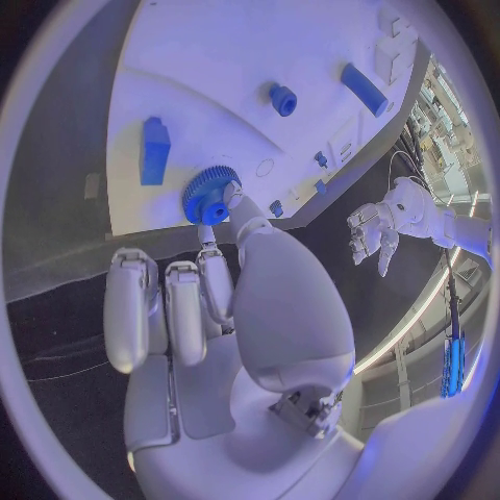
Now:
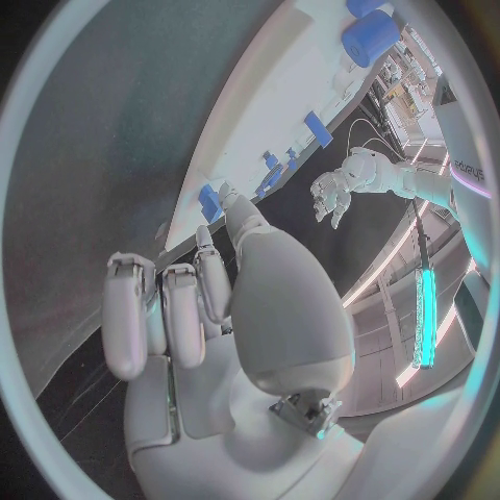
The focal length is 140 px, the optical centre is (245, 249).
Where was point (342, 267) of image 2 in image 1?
[360, 329]
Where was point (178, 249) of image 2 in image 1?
[152, 242]
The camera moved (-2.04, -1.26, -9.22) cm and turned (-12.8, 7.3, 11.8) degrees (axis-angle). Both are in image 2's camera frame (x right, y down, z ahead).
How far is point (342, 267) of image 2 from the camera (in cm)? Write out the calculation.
Same point in image 1: (360, 329)
Lens distortion: too large to triangulate
Depth ≈ 106.2 cm
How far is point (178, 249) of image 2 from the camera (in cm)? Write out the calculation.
Same point in image 1: (152, 242)
Lens distortion: too large to triangulate
Depth ≈ 22.4 cm
